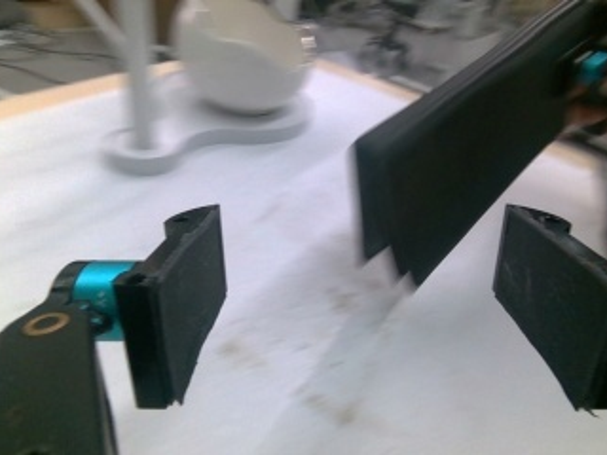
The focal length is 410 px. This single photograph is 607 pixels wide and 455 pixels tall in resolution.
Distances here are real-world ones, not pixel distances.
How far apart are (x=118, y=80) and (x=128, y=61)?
0.627 feet

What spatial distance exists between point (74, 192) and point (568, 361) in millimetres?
314

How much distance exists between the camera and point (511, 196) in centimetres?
41.7

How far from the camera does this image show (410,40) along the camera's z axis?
3.03m

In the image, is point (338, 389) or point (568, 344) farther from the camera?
point (338, 389)

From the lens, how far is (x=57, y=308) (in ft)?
0.23

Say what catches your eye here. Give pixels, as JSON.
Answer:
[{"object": "wallet", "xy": [473, 143]}]

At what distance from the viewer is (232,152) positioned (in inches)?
15.17

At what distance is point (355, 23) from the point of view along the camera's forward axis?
3128 mm

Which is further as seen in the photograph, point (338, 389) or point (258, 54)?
point (258, 54)

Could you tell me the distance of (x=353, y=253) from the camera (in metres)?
0.30

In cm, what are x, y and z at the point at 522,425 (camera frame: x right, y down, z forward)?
(11.7, 10.6, 21.2)

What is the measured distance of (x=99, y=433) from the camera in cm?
4.8

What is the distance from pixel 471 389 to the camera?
0.737ft

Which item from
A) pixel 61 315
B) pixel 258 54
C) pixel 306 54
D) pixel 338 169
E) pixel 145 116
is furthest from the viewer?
pixel 306 54

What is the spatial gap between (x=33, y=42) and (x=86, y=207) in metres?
2.45

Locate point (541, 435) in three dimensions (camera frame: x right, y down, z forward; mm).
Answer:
(126, 110, 209)

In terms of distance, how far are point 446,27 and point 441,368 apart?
3.19 metres
